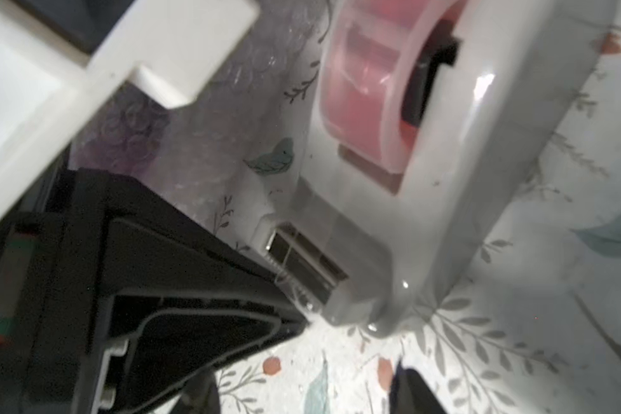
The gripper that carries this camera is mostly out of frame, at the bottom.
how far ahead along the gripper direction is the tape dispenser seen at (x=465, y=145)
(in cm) Still 2.3 centimetres.
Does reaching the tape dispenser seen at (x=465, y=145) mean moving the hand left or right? Right, that's it.
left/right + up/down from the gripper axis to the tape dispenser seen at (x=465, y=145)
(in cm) Shift 3.3 centimetres right and 4.6 centimetres up.
